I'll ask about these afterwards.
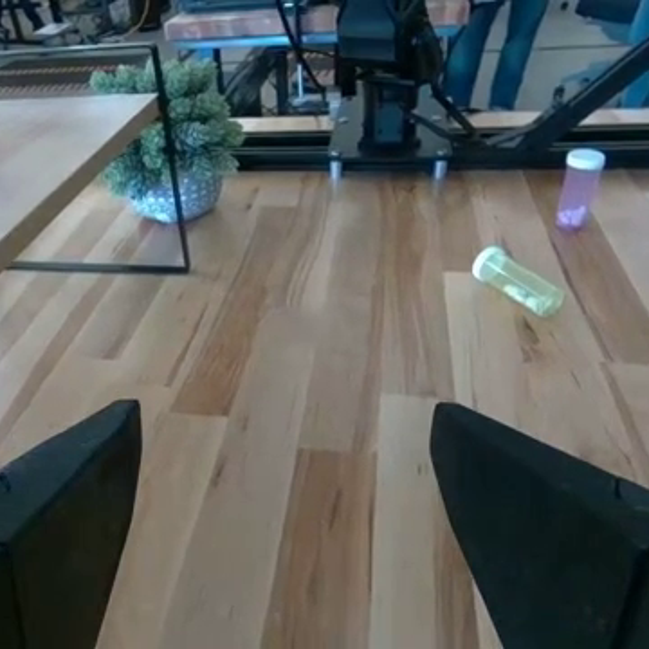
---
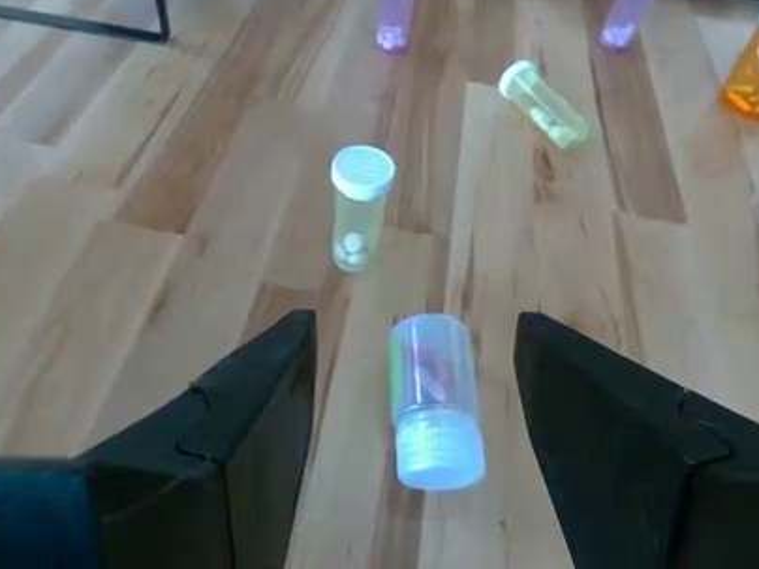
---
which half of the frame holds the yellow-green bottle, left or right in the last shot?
Right.
